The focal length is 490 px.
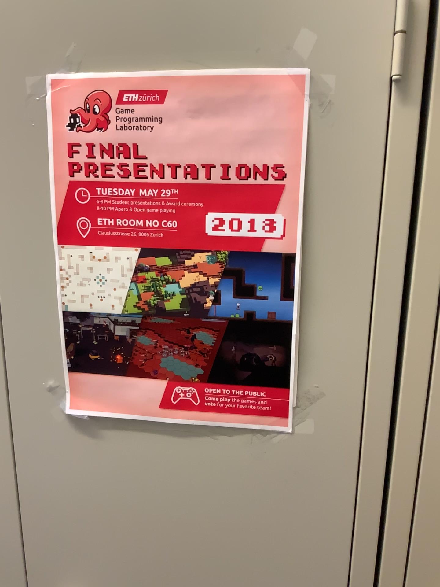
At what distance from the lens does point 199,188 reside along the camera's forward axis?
560 millimetres

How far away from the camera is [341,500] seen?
62cm

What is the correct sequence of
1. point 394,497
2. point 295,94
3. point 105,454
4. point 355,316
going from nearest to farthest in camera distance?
point 295,94 → point 355,316 → point 394,497 → point 105,454

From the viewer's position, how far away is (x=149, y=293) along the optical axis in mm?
595

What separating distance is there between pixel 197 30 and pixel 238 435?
1.58 feet

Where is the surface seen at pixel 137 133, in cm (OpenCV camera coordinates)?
(-9, -17, 56)

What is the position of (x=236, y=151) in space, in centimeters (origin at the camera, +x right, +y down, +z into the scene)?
(2, -15, 55)

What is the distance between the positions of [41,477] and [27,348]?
19 cm

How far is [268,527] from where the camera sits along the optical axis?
652 millimetres

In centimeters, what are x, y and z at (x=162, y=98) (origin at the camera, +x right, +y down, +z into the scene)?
(-6, -21, 55)

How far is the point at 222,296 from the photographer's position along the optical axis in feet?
1.91

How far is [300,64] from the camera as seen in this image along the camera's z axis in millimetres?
521

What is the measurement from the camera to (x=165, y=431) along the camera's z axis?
0.64 m

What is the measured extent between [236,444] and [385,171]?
0.38 meters

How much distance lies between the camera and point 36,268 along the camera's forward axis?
625 millimetres

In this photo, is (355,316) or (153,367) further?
(153,367)

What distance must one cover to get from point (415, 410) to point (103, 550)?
0.48 meters

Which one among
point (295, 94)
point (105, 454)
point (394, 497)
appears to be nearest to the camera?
point (295, 94)

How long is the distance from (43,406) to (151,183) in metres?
0.34

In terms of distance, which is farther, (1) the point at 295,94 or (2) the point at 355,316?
(2) the point at 355,316

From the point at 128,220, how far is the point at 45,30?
0.76 ft

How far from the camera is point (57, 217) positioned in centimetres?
60
